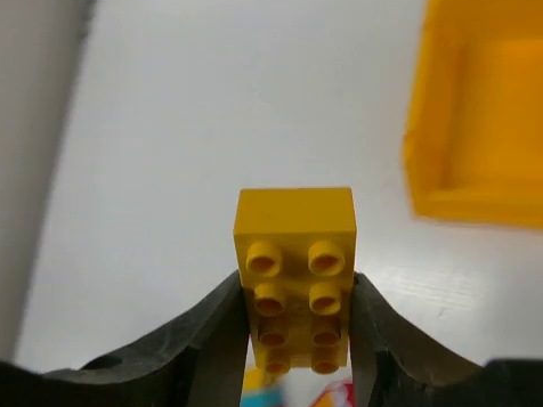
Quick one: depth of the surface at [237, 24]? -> 57.5 centimetres
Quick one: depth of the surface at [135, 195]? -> 61.5 centimetres
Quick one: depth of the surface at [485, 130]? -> 37.0 centimetres
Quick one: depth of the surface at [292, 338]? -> 13.6 centimetres
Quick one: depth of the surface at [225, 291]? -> 12.3 centimetres
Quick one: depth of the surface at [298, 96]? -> 49.8 centimetres
